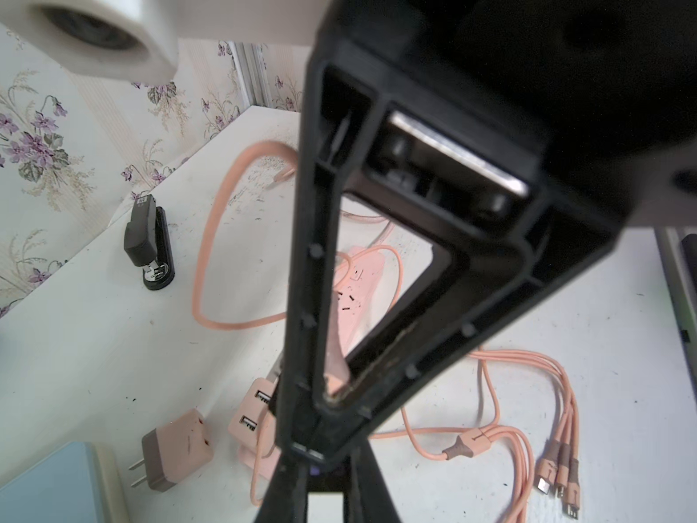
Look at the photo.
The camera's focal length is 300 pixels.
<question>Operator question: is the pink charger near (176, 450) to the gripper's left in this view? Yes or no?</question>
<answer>Yes.</answer>
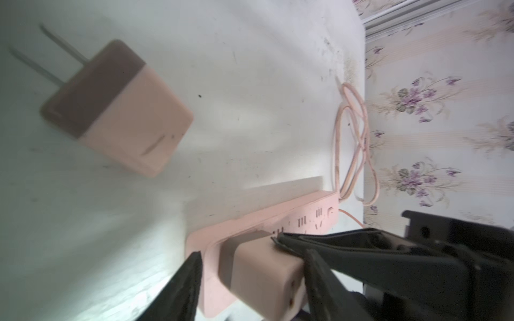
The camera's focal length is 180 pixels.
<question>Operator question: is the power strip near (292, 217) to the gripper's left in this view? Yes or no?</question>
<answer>No.</answer>
